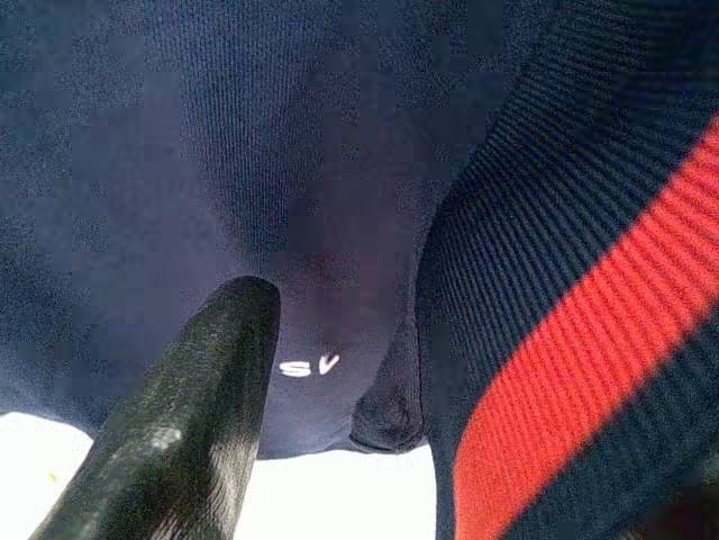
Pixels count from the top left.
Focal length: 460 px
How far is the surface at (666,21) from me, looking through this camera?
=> about 0.07 m
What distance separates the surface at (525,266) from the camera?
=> about 0.07 m
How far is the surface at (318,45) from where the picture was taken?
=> about 0.07 m
